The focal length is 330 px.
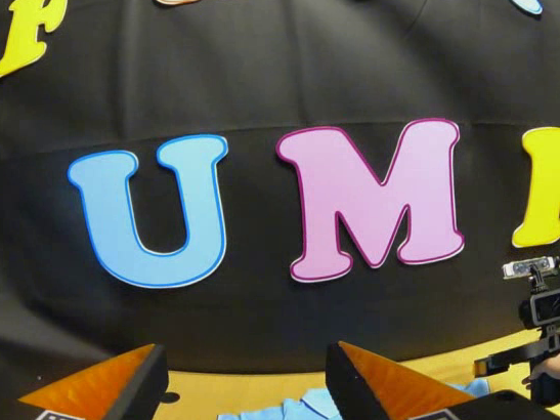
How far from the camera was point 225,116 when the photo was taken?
0.597 metres

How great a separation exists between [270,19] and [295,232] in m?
0.492

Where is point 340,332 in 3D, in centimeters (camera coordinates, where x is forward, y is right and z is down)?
(67.7, 13.9, 30.9)

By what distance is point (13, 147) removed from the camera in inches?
22.80

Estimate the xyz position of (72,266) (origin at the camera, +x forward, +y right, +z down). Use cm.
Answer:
(64.1, -47.9, 15.6)

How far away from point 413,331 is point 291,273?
34.7 centimetres

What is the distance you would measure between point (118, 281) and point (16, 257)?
11.89 inches

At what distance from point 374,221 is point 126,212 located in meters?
0.496

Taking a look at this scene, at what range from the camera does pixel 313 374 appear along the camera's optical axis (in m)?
0.717

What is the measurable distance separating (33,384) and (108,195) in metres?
0.682

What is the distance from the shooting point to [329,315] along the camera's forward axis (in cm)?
66.6

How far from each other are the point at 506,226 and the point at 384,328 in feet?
1.254

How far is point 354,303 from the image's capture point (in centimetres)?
65.8

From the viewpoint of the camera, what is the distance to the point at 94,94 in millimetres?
579

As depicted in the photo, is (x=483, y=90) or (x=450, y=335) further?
(x=450, y=335)

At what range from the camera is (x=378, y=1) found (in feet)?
1.797

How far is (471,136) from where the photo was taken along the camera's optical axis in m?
0.590

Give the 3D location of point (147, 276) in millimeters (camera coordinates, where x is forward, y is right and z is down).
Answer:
(640, -276, 161)

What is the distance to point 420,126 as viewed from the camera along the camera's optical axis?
0.590m

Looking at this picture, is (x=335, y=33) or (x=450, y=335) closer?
(x=335, y=33)
